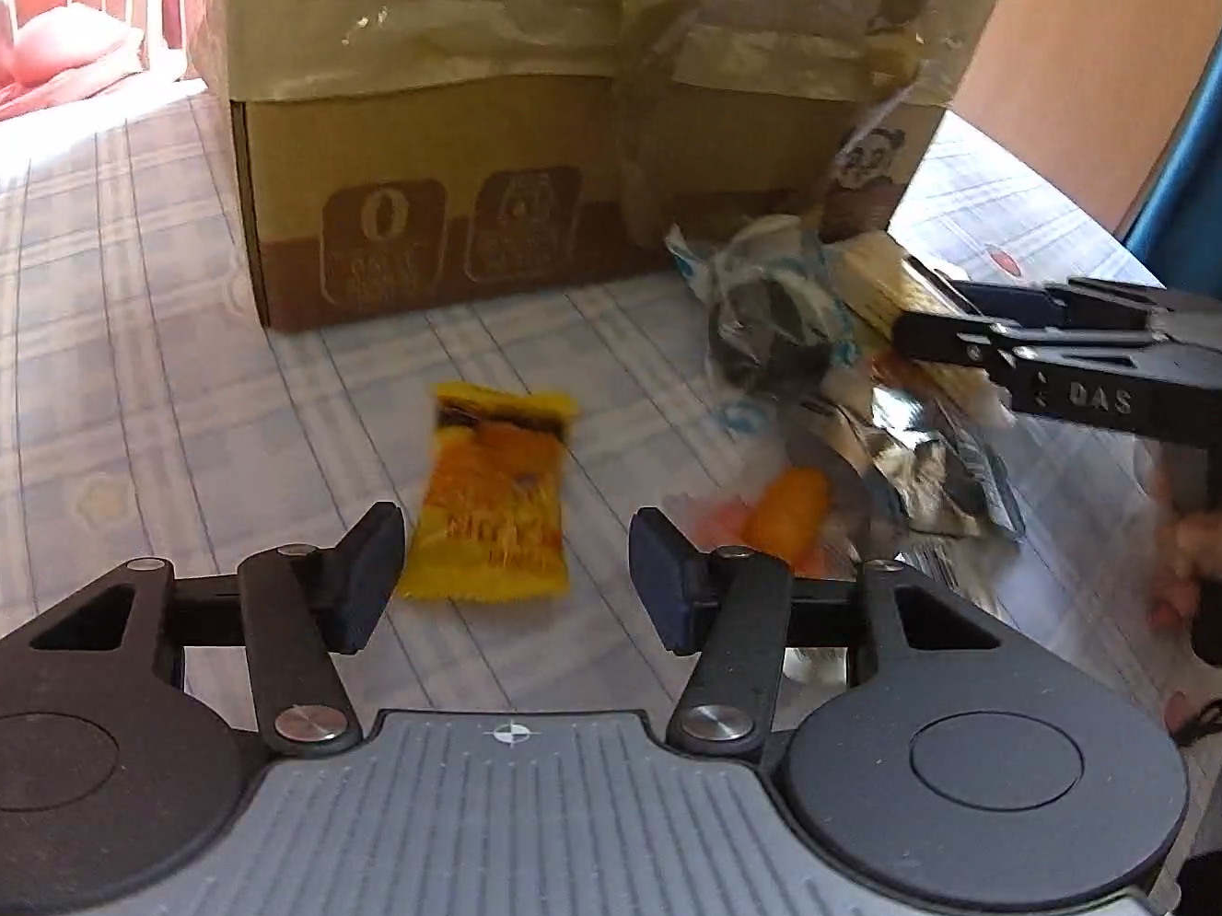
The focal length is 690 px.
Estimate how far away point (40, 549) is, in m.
0.15
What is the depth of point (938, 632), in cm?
7.5
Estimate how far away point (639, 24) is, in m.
0.17
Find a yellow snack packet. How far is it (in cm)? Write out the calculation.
Pixel: (494, 500)
Edge pixels: (425, 491), (562, 496)
Size in pixels = √((562 − 425)² + (496 − 491)²) = 137 px
Physical size ≈ 3.7 cm
Depth = focal length × physical size ÷ size in pixels = 690 × 3.7 ÷ 137 = 18.6 cm
